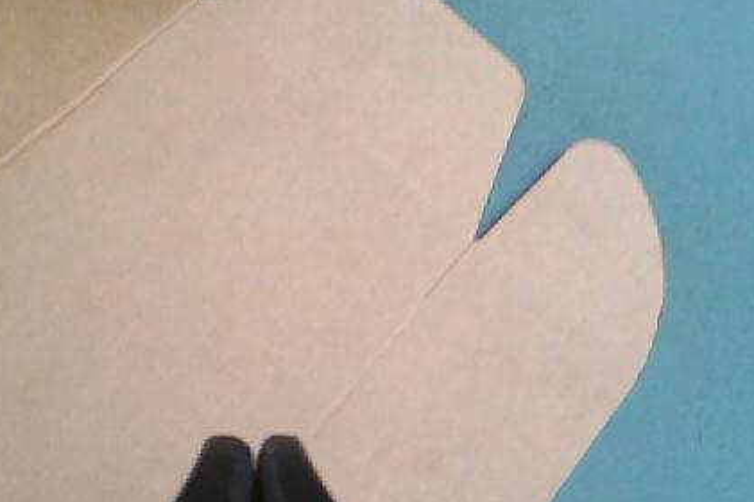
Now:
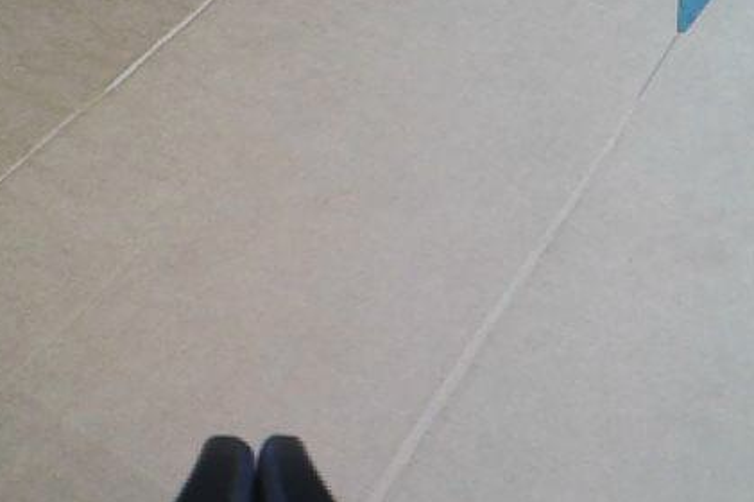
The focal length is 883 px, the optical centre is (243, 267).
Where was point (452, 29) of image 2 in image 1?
[297, 186]
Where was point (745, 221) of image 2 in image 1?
[462, 442]
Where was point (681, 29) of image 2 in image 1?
[478, 235]
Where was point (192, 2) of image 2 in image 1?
[67, 88]
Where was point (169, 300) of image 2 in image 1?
[0, 443]
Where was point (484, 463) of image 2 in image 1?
out of view
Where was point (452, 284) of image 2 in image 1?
hidden
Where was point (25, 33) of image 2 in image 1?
out of view
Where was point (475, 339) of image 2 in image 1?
out of view
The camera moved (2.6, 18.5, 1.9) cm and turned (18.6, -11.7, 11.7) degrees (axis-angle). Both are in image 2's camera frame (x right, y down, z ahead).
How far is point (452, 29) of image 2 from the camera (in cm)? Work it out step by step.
Same point in image 1: (297, 186)
Lens distortion: small
Corrected for the turn = (297, 186) rotated by (-18.6, 11.7, -11.7) degrees = (498, 448)
Disparity in y = 448 - 29 = 419 px
Pixels from centre = 448 - 267 = 181 px
Depth = (focal length * move down - pixels from centre * move ahead) / disparity = (883 * 18.5 - 181 * 1.9) / 419 = (16335.5 - 343.9) / 419 = 15991.6 / 419 = 38.2 cm
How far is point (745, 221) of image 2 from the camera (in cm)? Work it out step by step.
Same point in image 1: (462, 442)
Lens distortion: small
Corrected for the turn = (462, 442) rotated by (-18.6, 11.7, -11.7) degrees = (782, 720)
Disparity in y = 720 - 221 = 499 px
Pixels from centre = 720 - 267 = 453 px
Depth = (focal length * move down - pixels from centre * move ahead) / disparity = (883 * 18.5 - 453 * 1.9) / 499 = (16335.5 - 860.7) / 499 = 15474.8 / 499 = 31.0 cm
